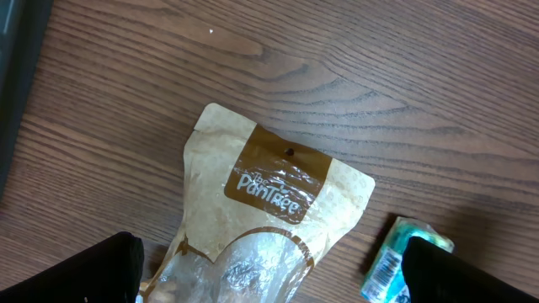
From the camera's view, a person staring at the green packet at pixel (384,289) hears 'look at the PanTree pouch at pixel (275,198)'. Which way do they turn, right or left? Format: JSON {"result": "left"}
If the image is revealed gradually from the bottom up, which of the PanTree pouch at pixel (275,198) or the green packet at pixel (384,289) appears first? Format: JSON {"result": "the green packet"}
Scanning the picture left to right like English text, which would you reach first, the PanTree pouch at pixel (275,198) or the green packet at pixel (384,289)? Format: JSON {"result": "the PanTree pouch"}
